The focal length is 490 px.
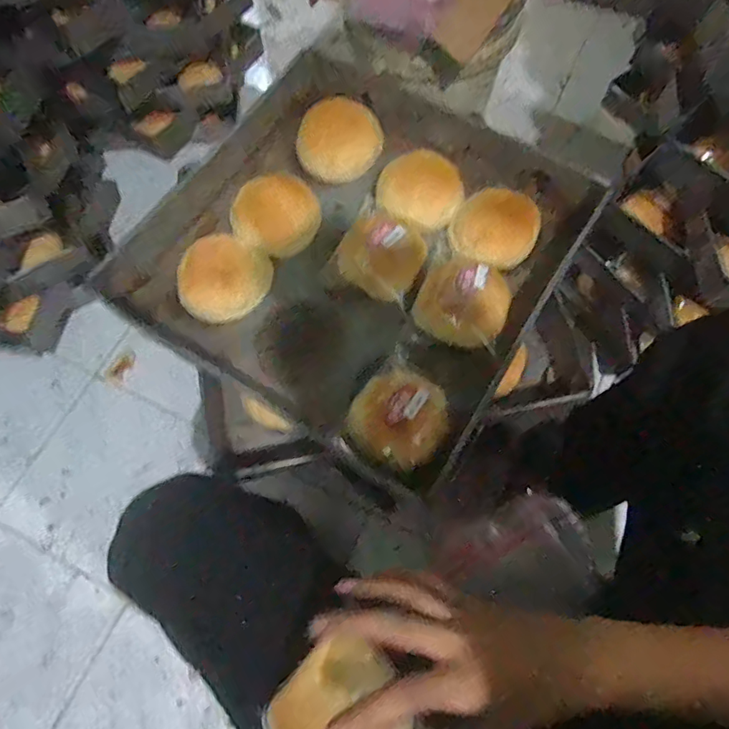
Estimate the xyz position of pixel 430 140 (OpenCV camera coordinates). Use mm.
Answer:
(83, -279, 610)

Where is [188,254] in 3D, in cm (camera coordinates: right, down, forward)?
(-18.5, -11.5, 51.4)

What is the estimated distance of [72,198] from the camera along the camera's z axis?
2.989 feet

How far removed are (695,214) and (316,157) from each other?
52.6 cm

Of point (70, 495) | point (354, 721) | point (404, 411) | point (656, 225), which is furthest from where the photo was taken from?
point (70, 495)

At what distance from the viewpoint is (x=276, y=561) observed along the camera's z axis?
1.481 ft

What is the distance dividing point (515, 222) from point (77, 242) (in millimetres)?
773

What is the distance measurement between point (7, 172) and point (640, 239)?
3.201 feet

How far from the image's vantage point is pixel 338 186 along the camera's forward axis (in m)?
0.60

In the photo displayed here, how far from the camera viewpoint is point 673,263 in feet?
2.39

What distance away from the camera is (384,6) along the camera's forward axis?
67.9cm

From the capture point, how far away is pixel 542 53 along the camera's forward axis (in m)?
1.50

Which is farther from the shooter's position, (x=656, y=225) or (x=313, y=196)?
(x=656, y=225)

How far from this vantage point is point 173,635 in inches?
15.34

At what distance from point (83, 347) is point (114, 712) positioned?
614 millimetres

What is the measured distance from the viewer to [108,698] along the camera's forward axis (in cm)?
74.4

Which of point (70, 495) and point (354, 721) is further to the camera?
point (70, 495)

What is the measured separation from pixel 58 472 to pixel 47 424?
9.8 centimetres

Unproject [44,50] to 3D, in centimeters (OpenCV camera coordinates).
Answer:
(-54.5, -53.5, 83.3)

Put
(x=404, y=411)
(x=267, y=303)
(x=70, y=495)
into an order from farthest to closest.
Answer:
(x=70, y=495) → (x=267, y=303) → (x=404, y=411)

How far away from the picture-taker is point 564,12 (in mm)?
1416

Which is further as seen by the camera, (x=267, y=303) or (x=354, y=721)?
(x=267, y=303)

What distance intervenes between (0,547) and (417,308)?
0.82 m
